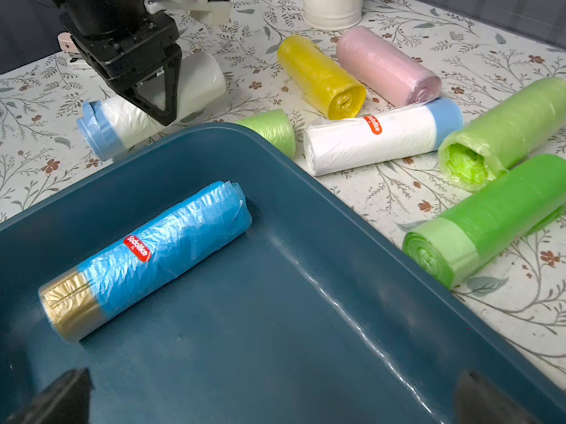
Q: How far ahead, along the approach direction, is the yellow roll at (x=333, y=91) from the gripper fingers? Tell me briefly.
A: Around 32.5 cm to go.
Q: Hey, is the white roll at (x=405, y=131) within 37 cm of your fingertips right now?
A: yes
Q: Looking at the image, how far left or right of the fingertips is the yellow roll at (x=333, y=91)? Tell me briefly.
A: About 5.7 cm right.
